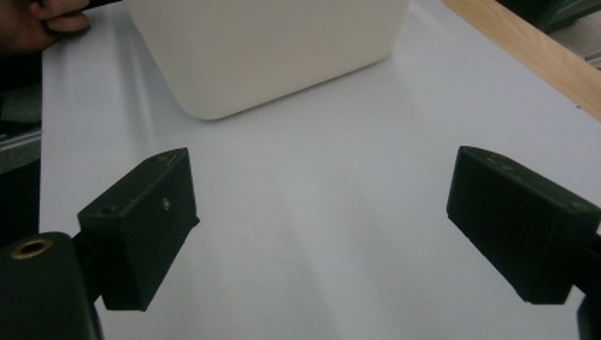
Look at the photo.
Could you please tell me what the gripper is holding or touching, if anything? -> The gripper's jaws are open and it isn't holding anything.
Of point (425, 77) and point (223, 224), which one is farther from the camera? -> My answer is point (425, 77).
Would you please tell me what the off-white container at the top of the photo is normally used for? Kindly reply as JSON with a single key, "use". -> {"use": "holding or storing items"}
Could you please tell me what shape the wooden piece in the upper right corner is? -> Long, straight strip
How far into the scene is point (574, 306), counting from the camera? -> The depth is 20.6 centimetres.
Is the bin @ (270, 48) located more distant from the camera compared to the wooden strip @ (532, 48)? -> No.
